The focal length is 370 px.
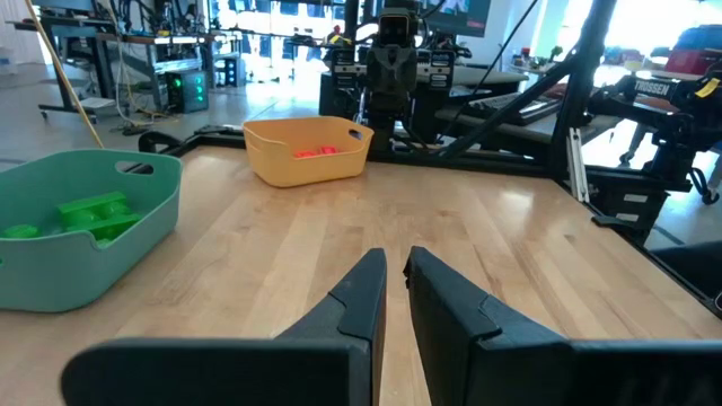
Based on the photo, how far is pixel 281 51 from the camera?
15.670ft

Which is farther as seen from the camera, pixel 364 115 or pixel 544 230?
pixel 364 115

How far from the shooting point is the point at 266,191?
1.837ft

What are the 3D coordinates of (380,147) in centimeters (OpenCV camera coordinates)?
(3.3, -12.0, 73.7)

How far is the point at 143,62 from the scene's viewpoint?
13.698 feet

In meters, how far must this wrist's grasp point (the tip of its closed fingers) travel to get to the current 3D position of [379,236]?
0.36

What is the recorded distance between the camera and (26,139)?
3.07 m

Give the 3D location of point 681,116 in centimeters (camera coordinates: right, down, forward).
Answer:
(61.4, -17.4, 69.9)

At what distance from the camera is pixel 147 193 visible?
17.30 inches

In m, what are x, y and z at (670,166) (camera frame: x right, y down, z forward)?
(0.620, -0.082, 0.731)

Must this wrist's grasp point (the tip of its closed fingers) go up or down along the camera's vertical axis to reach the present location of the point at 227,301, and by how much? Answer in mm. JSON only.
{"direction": "down", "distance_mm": 67}

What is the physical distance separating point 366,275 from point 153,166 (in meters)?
0.43

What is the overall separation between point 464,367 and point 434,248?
39.4cm

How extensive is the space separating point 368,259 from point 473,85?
1034 millimetres

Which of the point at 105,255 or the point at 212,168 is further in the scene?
the point at 212,168

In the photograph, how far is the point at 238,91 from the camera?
16.626ft

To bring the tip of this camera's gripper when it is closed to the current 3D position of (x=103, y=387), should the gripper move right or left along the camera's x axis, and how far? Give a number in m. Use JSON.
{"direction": "left", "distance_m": 0.036}

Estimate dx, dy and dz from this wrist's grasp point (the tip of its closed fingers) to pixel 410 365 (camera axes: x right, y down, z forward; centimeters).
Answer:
(2.5, 10.4, 17.3)

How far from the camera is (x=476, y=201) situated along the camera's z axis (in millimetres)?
600

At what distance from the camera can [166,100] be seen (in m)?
4.39

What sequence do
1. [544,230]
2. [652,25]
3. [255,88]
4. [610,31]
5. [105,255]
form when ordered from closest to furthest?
[105,255] < [544,230] < [610,31] < [652,25] < [255,88]

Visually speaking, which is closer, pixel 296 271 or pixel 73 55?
pixel 296 271

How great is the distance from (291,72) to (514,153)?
463.1 cm

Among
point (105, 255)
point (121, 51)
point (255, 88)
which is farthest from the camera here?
point (255, 88)

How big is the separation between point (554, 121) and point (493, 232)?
0.53 metres

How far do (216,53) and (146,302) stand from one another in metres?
5.11

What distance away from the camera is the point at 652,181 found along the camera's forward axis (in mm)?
729
